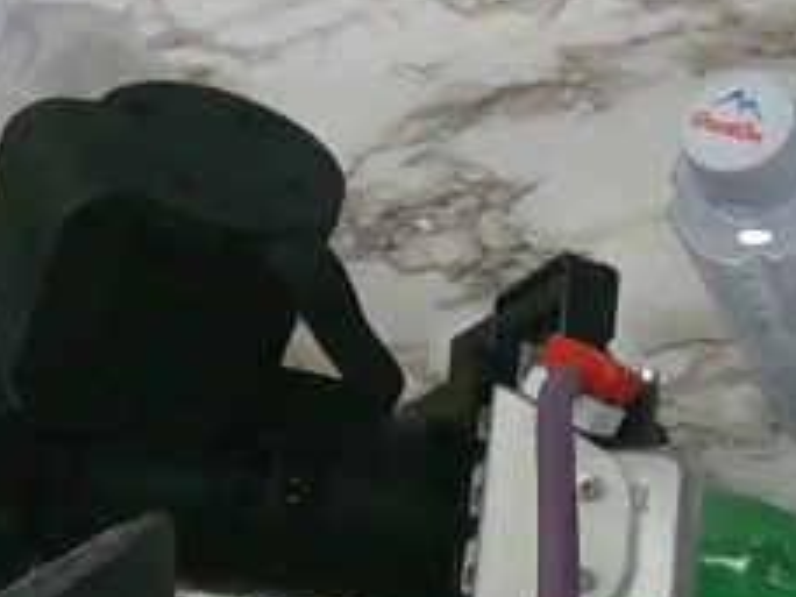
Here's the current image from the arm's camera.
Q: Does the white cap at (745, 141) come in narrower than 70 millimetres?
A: yes
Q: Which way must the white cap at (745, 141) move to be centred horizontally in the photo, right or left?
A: left
